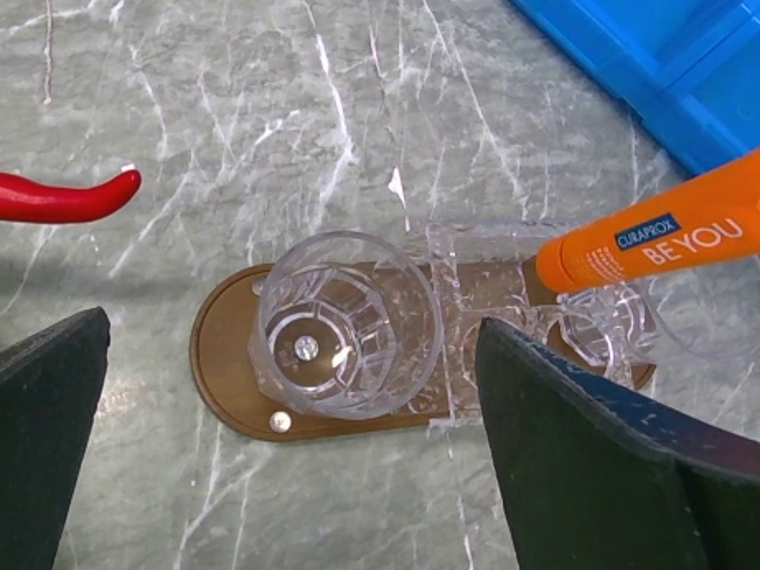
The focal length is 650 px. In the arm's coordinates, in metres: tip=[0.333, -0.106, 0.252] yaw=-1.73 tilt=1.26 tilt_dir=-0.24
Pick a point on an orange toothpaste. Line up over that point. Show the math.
Orange toothpaste: at (744, 208)
Spot straight below the gripper: (198, 428)
Error right in the image ≈ 0.162 m
Error up in the image ≈ 0.059 m
Image right, in the arm's axes = (cos(yaw), sin(yaw)) = (cos(-1.73), sin(-1.73)) = (-0.159, -0.987)
Image up, in the arm's axes = (-sin(yaw), cos(yaw)) = (0.987, -0.159)
Move = error right · image right + error up · image up = 0.162 · (-0.159, -0.987) + 0.059 · (0.987, -0.159) = (0.032, -0.169) m
Goal = tip + move = (0.333, -0.106) + (0.032, -0.169) = (0.365, -0.275) m
Distance to move = √(0.032² + (-0.169)²) = 0.172 m
Lined up before moving (within 0.02 m)? 0.172 ≥ 0.02, so no
